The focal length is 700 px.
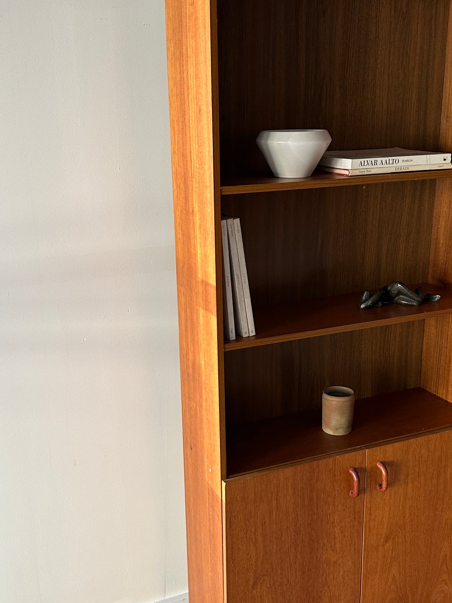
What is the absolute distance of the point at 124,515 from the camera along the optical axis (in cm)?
191

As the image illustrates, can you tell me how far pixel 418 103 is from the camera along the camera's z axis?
189cm

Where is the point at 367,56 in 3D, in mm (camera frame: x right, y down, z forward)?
(358, -619, 1790)

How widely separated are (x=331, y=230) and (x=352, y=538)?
0.81 meters

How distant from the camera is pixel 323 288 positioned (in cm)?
189

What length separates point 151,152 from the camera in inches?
67.3

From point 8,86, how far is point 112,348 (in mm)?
666

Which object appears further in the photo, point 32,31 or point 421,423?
point 421,423

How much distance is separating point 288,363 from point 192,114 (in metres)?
0.72

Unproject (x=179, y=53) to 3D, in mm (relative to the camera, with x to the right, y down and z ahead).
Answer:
(-103, -544, 1558)

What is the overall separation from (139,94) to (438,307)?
0.91 meters

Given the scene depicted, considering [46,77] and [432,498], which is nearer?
[46,77]

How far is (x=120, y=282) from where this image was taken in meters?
1.76

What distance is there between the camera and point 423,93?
189cm

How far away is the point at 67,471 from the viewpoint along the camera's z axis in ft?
5.97

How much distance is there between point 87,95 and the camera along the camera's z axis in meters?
1.62

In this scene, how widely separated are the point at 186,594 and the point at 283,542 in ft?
1.67

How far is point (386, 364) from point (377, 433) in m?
0.28

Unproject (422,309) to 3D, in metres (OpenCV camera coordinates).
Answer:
(0.50, 0.02, 1.78)

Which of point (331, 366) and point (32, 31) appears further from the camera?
point (331, 366)

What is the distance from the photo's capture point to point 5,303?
65.2 inches
